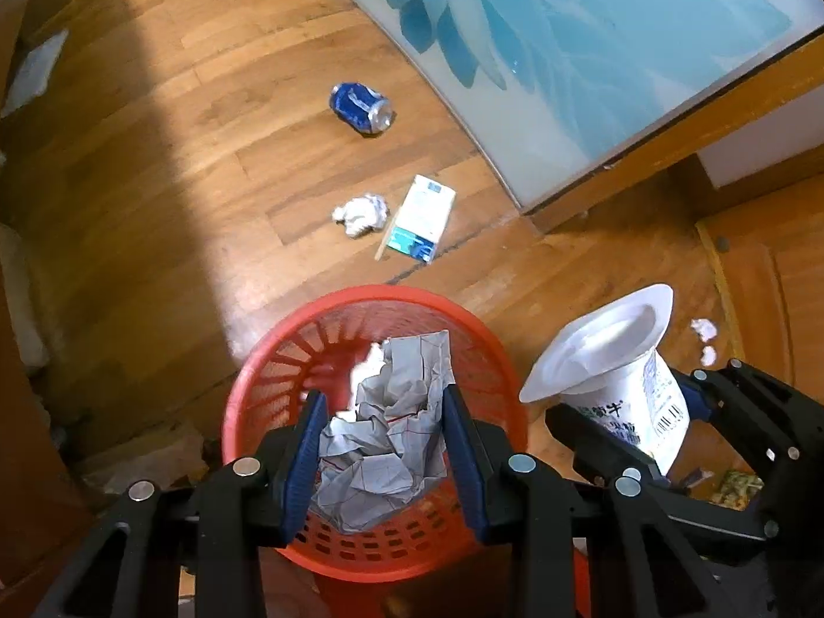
**Question:** longest dimension the paper ball near (360, 215)
**Answer:** 3.3 inches

**Question:** So how far away from us is the crushed blue can near (362, 107) in this picture?
**Answer:** 21.0 inches

**Question:** Not the length, the width: how wide is the white-and-teal carton near (419, 219)?
**Answer:** 3.2 inches

**Question:** Would the paper ball near (360, 215) go between two walls 3 inches apart? Answer yes or no.
**Answer:** yes

